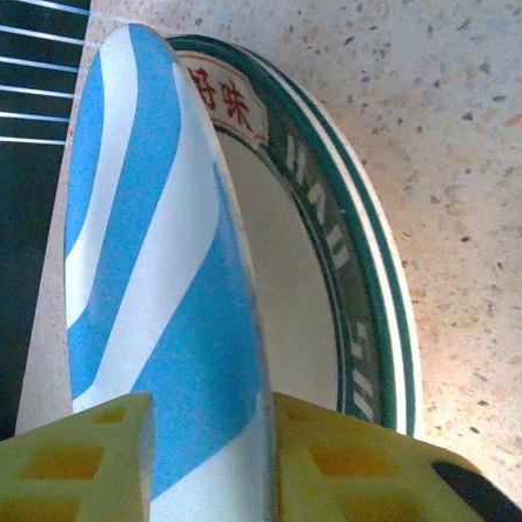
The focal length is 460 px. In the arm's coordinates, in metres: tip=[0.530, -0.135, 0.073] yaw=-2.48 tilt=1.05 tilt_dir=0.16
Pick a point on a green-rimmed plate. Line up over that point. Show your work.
Green-rimmed plate: pixel (342, 299)
Spot straight below the gripper: (335, 379)
Offset right in the picture ≈ 0.007 m
Offset up in the picture ≈ 0.021 m
Picture right, in the arm's axes = (cos(yaw), sin(yaw)) = (cos(-2.48), sin(-2.48)) = (-0.789, -0.614)
Picture up, in the arm's axes = (-sin(yaw), cos(yaw)) = (0.614, -0.789)
Move = offset right * picture right + offset up * picture up = 0.007 * (-0.789, -0.614) + 0.021 * (0.614, -0.789) = (0.007, -0.021) m
Target = tip + move = (0.530, -0.135) + (0.007, -0.021) = (0.537, -0.156) m
Length of the move = sqrt(0.007^2 + (-0.021)^2) = 0.022 m
Lined up to begin with (within 0.02 m)? 0.022 >= 0.02, so no
